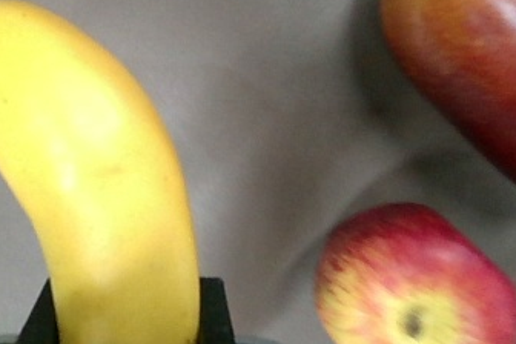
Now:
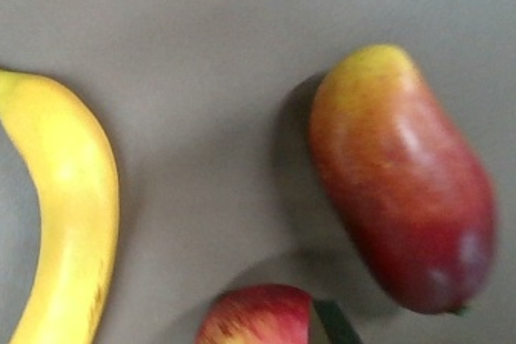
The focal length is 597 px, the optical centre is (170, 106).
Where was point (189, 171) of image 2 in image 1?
[268, 106]
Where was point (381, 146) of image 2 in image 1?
[466, 23]
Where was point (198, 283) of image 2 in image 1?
[309, 220]
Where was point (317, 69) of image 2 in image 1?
out of view
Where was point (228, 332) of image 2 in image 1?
[338, 267]
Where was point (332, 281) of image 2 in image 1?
[459, 186]
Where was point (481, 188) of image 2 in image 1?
out of view
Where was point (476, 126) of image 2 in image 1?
out of view
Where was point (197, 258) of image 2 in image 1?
[300, 195]
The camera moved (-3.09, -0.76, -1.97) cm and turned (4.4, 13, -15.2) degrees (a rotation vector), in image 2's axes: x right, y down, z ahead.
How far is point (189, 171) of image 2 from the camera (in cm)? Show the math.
In image 1: (268, 106)
Lens distortion: small
Without the rotation = (268, 106) rotated by (-4.4, -13, 15.2) degrees = (124, 159)
Parallax in x = 124 - 189 = -65 px
Pixels from centre = 124 - 170 = -46 px
Depth = (focal length * move right - pixels from centre * move ahead) / parallax = (597 * (-3.09) - (-46) * (-1.97)) / (-65) = (-1844.73 - 90.62) / (-65) = -1935.35 / (-65) = 29.8 cm
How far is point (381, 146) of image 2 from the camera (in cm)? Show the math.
In image 1: (466, 23)
Lens distortion: small
Without the rotation = (466, 23) rotated by (-4.4, -13, 15.2) degrees = (317, 130)
Parallax in x = 317 - 381 = -64 px
Pixels from centre = 317 - 170 = 147 px
Depth = (focal length * move right - pixels from centre * move ahead) / parallax = (597 * (-3.09) - 147 * (-1.97)) / (-64) = (-1844.73 - (-289.59)) / (-64) = -1555.14 / (-64) = 24.3 cm
